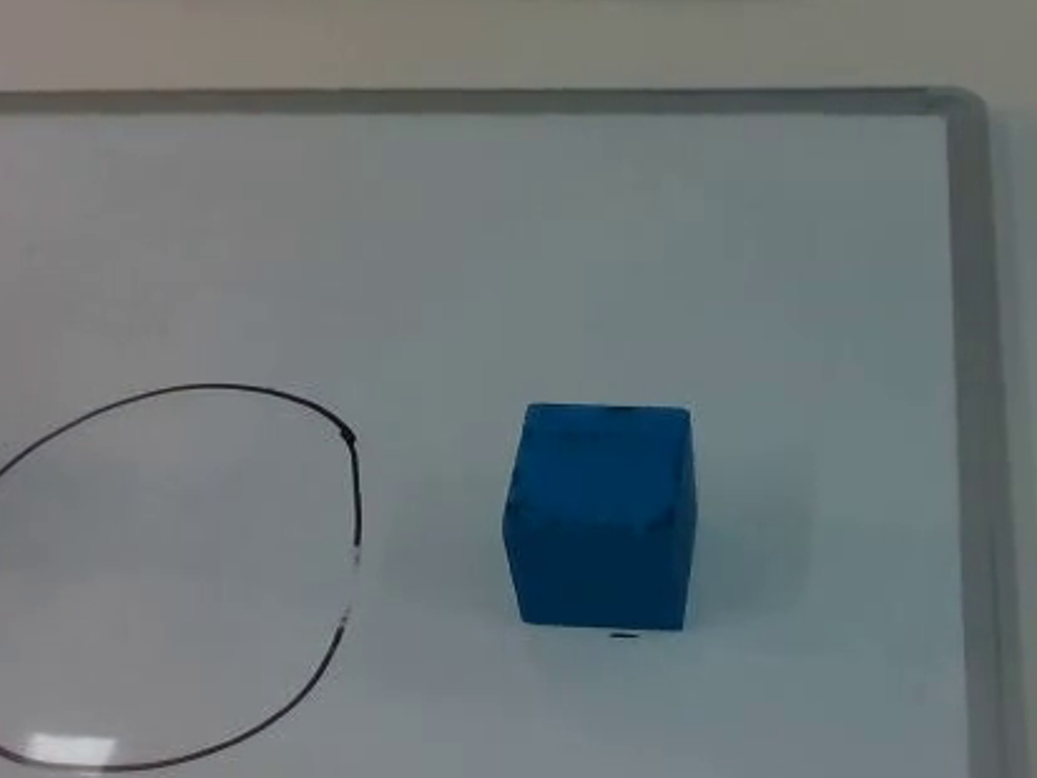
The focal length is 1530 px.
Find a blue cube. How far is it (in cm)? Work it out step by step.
Location: (601, 515)
Endpoints: (595, 625), (603, 407)
Size in the image = √((603 − 595)² + (625 − 407)²) = 218 px
True size ≈ 6.8 cm
Depth = focal length × true size / size in the image = 1530 × 6.8 / 218 = 47.7 cm
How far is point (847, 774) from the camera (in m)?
0.442
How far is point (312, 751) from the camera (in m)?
0.456
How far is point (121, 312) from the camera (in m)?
0.586
